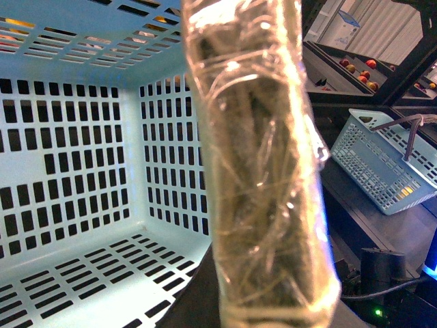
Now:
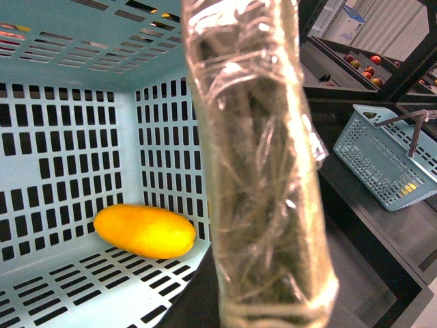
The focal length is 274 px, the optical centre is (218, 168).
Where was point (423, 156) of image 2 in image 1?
[418, 160]
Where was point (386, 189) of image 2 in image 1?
[383, 193]
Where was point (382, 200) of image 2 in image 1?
[379, 204]
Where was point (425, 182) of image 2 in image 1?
[422, 186]
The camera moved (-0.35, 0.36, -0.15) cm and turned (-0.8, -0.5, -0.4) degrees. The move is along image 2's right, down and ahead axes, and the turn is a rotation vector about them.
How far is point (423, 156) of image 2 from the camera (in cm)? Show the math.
In image 1: (418, 160)
Lens distortion: small
Corrected for the turn = (418, 160) rotated by (0.8, 0.5, 0.4) degrees = (422, 158)
Shift in y = 158 - 156 = 2 px, too small to triangulate
Depth by eye ~ 108.3 cm
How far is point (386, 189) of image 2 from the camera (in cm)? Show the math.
In image 1: (383, 193)
Lens distortion: small
Corrected for the turn = (383, 193) rotated by (0.8, 0.5, 0.4) degrees = (386, 190)
Shift in y = 190 - 189 = 1 px, too small to triangulate
Depth by eye ~ 100.4 cm
